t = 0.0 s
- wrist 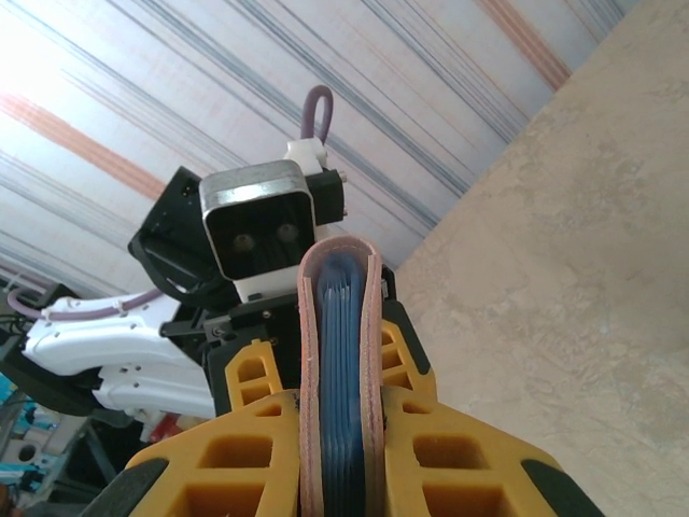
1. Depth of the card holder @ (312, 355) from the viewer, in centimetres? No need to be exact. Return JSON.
{"answer_cm": 8}
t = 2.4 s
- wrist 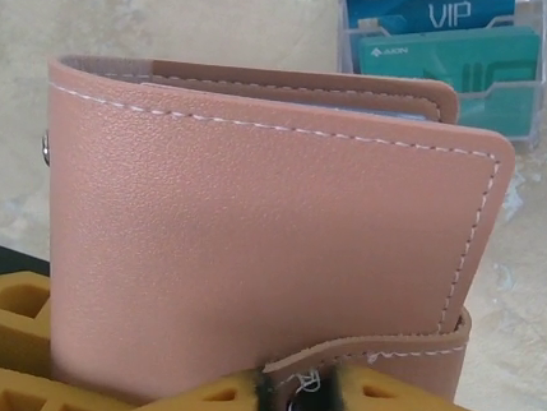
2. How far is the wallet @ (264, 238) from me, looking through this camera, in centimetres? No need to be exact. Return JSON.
{"answer_cm": 8}
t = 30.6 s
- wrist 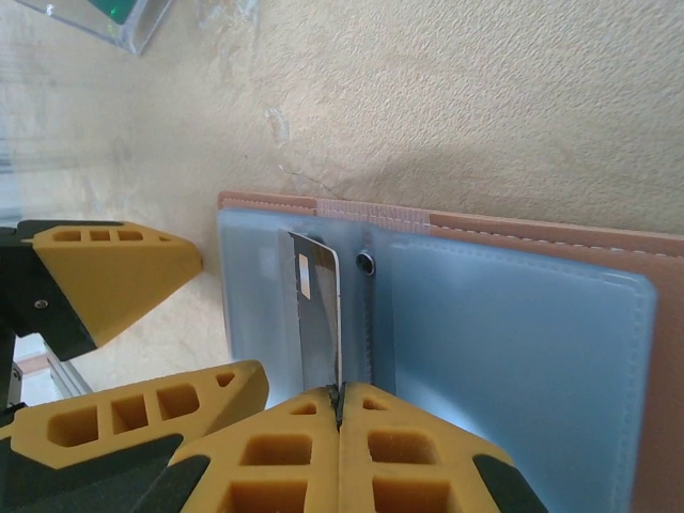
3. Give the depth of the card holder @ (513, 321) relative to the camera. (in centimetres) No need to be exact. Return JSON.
{"answer_cm": 9}
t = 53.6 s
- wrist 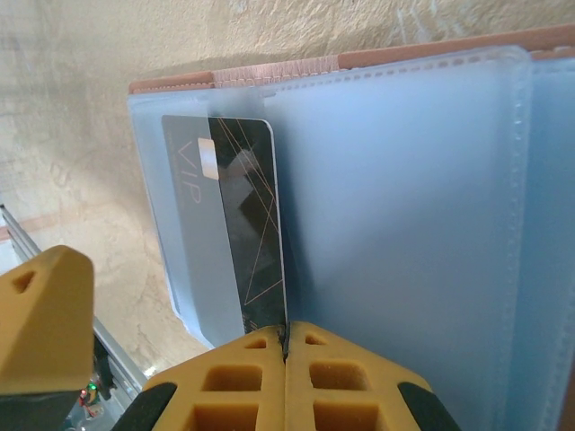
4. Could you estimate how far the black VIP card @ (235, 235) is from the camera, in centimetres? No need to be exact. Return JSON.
{"answer_cm": 10}
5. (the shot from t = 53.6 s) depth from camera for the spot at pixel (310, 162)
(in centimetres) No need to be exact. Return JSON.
{"answer_cm": 8}
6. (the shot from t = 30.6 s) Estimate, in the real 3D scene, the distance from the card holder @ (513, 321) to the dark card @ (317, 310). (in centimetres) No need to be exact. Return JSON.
{"answer_cm": 6}
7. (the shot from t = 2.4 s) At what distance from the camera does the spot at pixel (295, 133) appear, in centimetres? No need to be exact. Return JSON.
{"answer_cm": 8}
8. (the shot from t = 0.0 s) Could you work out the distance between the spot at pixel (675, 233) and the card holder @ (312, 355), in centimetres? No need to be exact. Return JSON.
{"answer_cm": 41}
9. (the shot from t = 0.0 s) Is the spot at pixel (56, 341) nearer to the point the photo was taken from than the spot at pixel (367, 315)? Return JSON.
{"answer": false}
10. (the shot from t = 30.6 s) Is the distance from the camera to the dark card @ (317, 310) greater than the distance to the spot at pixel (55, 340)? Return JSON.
{"answer": false}
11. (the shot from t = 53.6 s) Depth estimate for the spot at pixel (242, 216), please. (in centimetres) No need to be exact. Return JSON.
{"answer_cm": 9}
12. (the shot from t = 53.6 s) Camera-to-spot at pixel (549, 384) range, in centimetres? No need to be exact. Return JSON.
{"answer_cm": 6}
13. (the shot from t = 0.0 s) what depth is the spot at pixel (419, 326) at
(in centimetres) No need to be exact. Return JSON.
{"answer_cm": 58}
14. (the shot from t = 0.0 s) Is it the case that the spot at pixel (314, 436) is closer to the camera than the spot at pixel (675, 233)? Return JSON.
{"answer": true}
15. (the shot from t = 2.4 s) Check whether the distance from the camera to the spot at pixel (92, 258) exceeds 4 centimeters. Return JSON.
{"answer": true}
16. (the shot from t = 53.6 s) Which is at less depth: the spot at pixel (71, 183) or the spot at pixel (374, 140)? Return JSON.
{"answer": "spot at pixel (374, 140)"}
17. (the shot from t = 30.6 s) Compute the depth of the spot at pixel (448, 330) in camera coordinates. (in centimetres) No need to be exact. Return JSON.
{"answer_cm": 10}
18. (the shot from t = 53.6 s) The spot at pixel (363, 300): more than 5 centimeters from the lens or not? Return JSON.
{"answer": true}
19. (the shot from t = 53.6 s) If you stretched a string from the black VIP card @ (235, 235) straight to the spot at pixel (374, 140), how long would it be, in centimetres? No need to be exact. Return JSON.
{"answer_cm": 5}
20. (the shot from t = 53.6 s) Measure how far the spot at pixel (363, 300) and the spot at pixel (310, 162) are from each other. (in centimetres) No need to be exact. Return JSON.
{"answer_cm": 3}
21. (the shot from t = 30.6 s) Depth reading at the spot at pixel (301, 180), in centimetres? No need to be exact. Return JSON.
{"answer_cm": 14}
